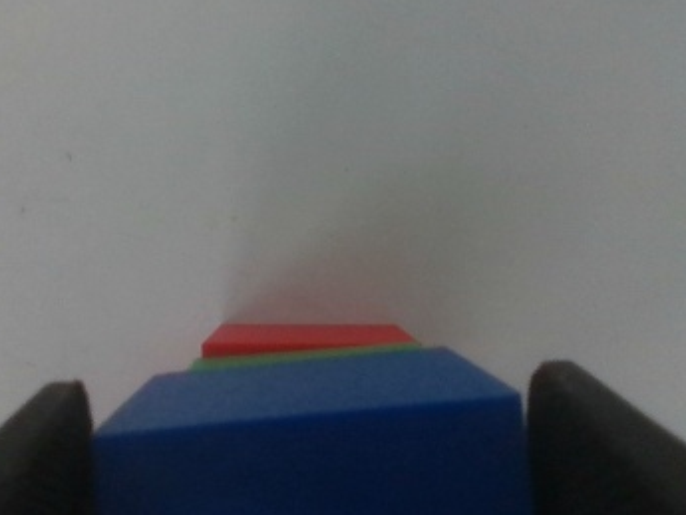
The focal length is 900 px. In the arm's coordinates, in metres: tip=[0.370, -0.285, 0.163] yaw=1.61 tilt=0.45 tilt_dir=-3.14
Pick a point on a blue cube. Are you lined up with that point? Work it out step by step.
Blue cube: pixel (313, 480)
Where the gripper would land: (330, 431)
Offset right in the image ≈ -0.003 m
Offset up in the image ≈ -0.004 m
Image right, in the arm's axes = (cos(yaw), sin(yaw)) = (cos(1.61), sin(1.61)) = (-0.039, 0.999)
Image up, in the arm's axes = (-sin(yaw), cos(yaw)) = (-0.999, -0.039)
Move = offset right · image right + offset up · image up = -0.003 · (-0.039, 0.999) + (-0.004) · (-0.999, -0.039) = (0.004, -0.003) m
Goal = tip + move = (0.370, -0.285) + (0.004, -0.003) = (0.374, -0.288) m
Distance to move = √(0.004² + (-0.003)²) = 0.005 m
Lined up (within 0.02 m)? 0.005 < 0.02, so yes
